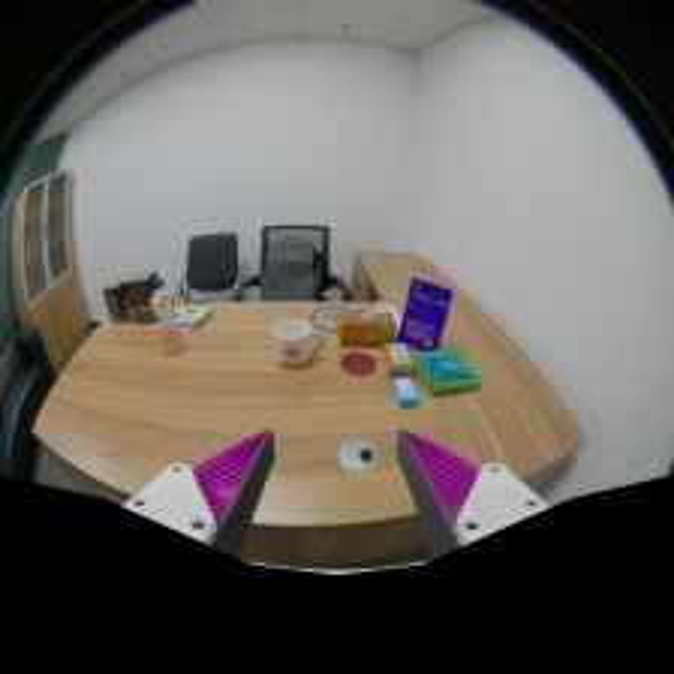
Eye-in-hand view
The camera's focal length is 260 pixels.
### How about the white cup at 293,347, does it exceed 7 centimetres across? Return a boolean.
true

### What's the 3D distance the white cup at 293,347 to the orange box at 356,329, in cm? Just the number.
18.5

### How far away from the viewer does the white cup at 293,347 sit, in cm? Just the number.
59.2

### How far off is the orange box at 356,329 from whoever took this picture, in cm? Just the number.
69.2

